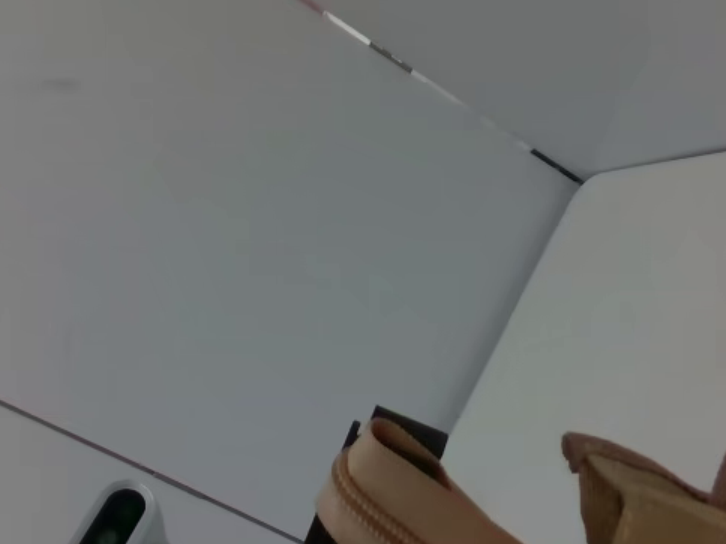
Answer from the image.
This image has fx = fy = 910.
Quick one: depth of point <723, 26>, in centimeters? 53.0 centimeters
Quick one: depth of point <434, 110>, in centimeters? 79.5 centimeters
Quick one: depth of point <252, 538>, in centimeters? 74.8 centimeters
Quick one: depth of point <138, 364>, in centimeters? 71.9 centimeters
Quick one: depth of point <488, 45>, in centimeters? 68.6 centimeters
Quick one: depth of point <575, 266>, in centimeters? 75.6 centimeters
